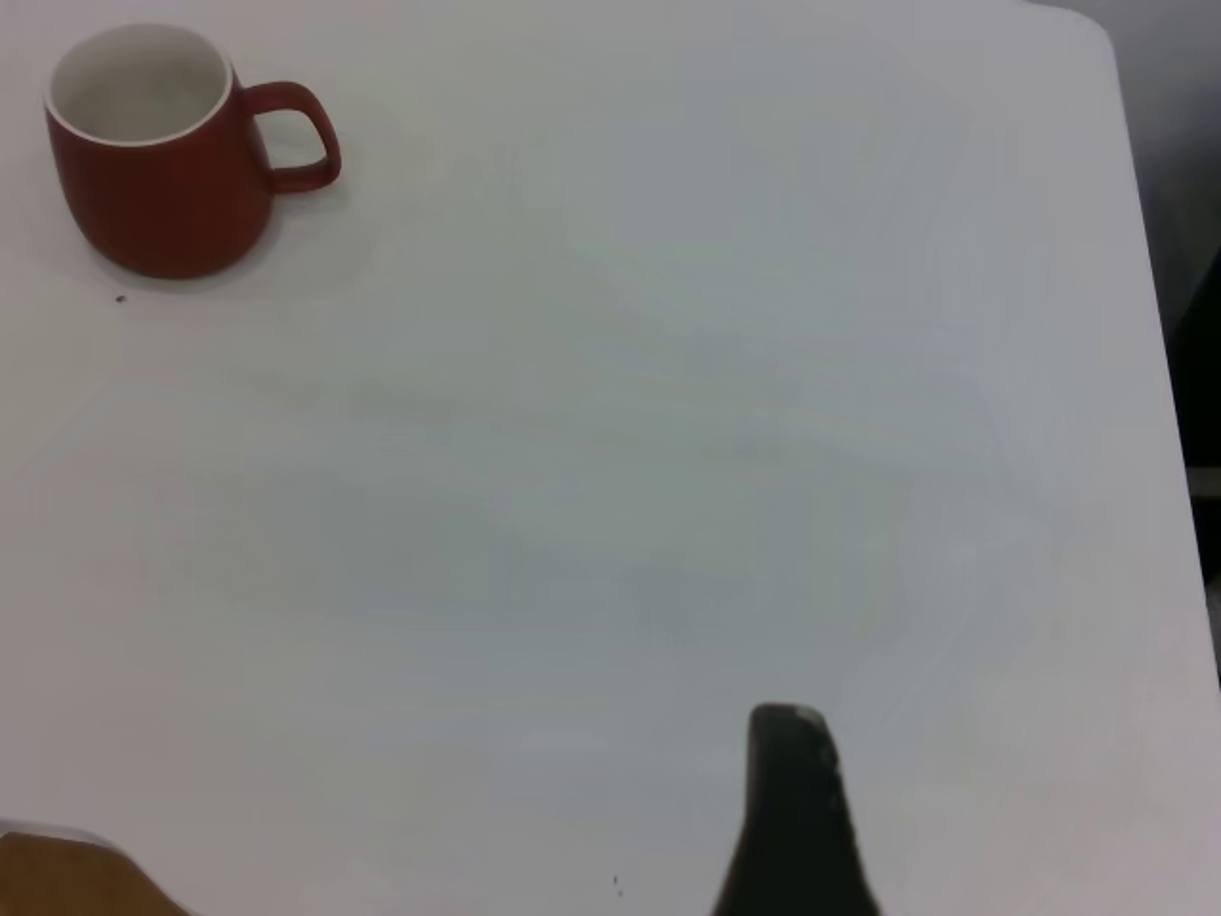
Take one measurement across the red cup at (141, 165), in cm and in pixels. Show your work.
Actual size: about 9.9 cm
Edge pixels: (76, 219), (240, 84)
Size in pixels = sqrt((240 - 76)^2 + (219 - 84)^2) = 212 px
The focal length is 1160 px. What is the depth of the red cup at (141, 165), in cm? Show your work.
Depth = focal length * actual size / size in pixels = 1160 * 9.9 / 212 = 54.2 cm
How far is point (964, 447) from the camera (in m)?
0.554
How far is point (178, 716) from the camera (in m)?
0.463
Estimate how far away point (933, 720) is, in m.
0.484
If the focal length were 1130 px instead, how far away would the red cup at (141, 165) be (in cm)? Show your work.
Depth = focal length * actual size / size in pixels = 1130 * 9.9 / 212 = 52.8 cm
